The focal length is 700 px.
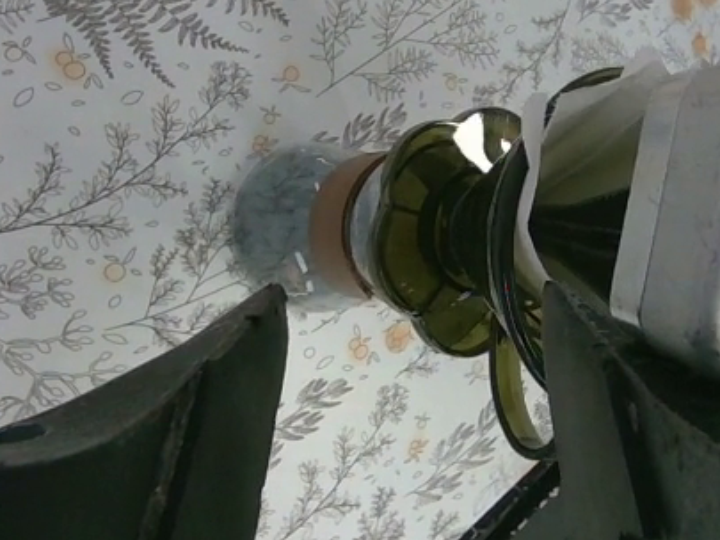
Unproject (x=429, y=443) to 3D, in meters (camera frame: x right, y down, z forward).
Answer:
(0.043, 0.105, 0.432)

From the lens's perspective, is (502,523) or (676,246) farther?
(502,523)

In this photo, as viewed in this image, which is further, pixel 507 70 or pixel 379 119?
pixel 507 70

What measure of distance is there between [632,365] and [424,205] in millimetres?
147

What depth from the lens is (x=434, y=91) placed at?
0.42 meters

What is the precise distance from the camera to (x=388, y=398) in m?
0.42

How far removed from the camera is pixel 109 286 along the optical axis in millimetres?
335

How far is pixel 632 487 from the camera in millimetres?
87

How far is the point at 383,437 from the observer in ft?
1.36

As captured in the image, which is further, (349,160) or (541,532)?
(541,532)

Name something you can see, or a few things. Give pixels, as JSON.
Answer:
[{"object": "dripper", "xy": [438, 235]}]

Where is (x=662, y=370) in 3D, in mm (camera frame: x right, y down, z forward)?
(42, 14, 95)

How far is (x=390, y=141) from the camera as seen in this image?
0.40 m

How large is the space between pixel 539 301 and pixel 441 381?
0.853 feet

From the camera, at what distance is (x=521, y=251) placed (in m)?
0.18

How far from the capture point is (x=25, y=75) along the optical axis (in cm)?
31.0

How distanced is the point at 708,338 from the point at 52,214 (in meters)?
0.30

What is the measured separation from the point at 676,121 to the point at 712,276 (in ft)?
0.08
